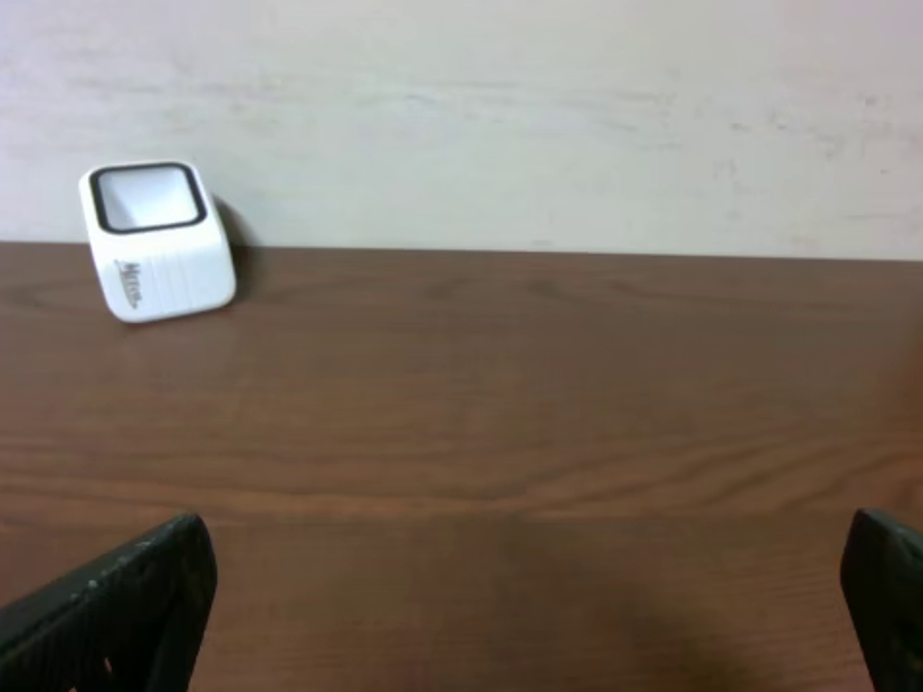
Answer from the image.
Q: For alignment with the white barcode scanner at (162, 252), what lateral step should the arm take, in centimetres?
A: 25.8 centimetres left
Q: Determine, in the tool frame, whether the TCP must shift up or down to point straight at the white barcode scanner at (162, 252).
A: down
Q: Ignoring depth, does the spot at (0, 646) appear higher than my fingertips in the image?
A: no
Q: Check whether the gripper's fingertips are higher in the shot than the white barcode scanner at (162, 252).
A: no
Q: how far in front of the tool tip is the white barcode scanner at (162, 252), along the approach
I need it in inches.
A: roughly 14.0 inches
